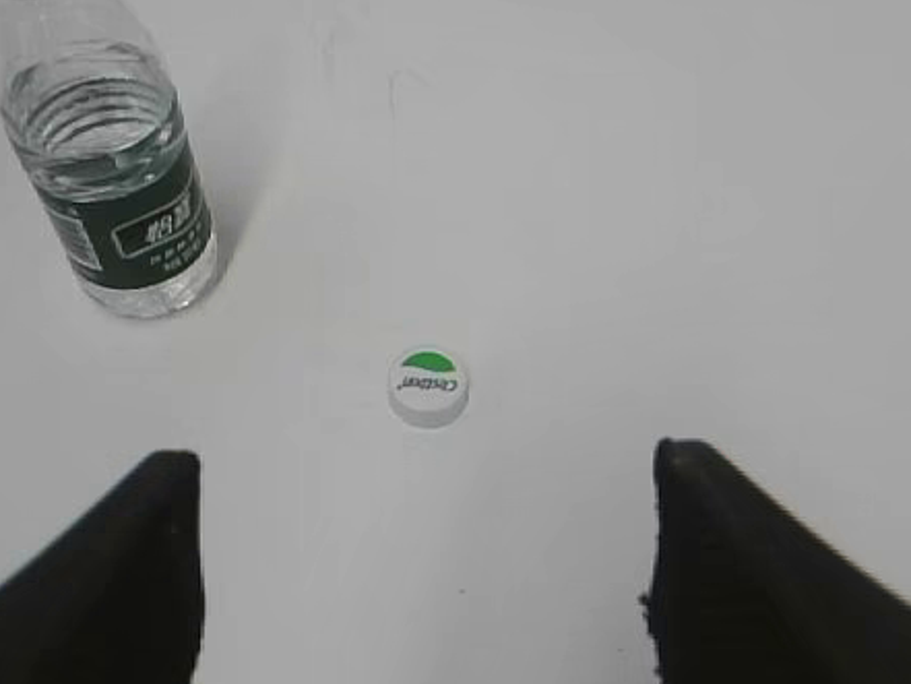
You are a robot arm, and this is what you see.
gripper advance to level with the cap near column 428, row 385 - 25 cm
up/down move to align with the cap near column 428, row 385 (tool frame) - 12 cm down
